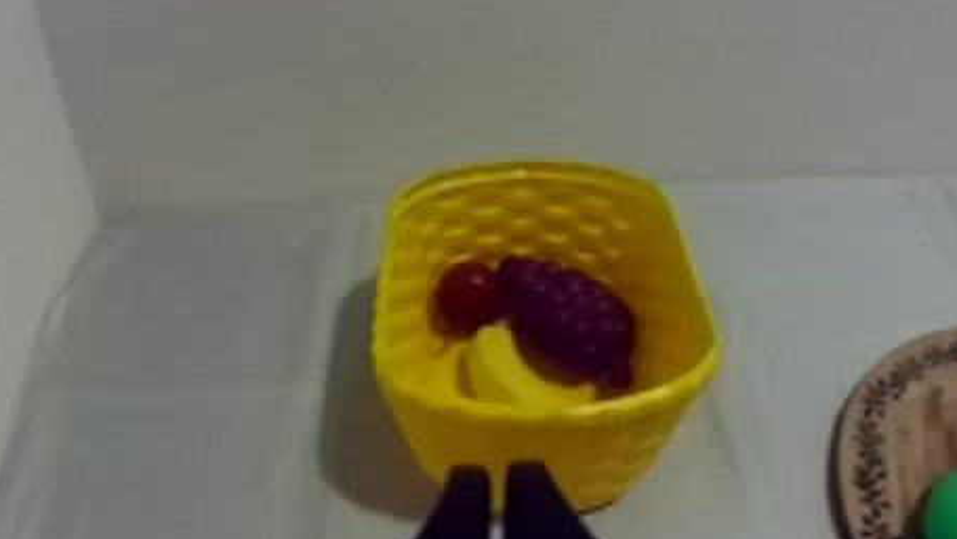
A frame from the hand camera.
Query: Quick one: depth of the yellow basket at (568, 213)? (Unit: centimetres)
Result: 59.5 centimetres
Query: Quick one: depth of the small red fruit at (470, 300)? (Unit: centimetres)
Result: 57.9 centimetres
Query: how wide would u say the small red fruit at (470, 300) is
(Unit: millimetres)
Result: 45 millimetres
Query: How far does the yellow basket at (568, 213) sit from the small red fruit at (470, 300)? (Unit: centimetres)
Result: 9.7 centimetres
